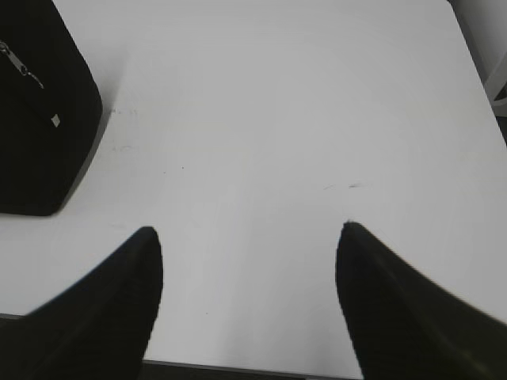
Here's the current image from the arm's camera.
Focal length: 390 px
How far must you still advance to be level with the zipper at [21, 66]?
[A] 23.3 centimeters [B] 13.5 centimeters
A
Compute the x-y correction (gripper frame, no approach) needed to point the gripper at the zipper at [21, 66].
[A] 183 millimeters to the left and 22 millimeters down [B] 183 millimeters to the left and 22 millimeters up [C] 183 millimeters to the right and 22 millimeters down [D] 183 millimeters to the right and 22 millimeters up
B
